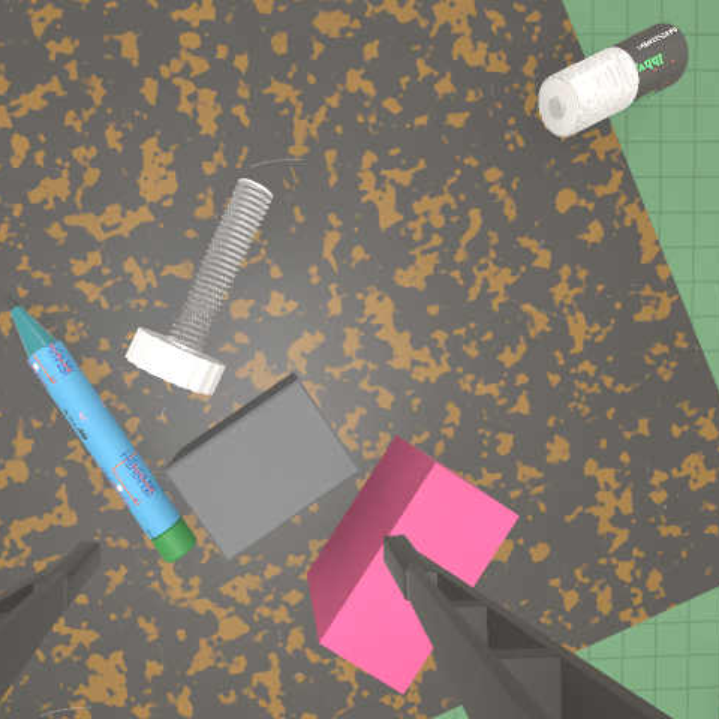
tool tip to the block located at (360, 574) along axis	27 mm
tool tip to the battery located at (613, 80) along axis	49 mm
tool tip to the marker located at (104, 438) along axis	61 mm
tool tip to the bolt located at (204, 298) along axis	53 mm
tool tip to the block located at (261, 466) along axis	37 mm
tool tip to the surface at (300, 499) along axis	37 mm
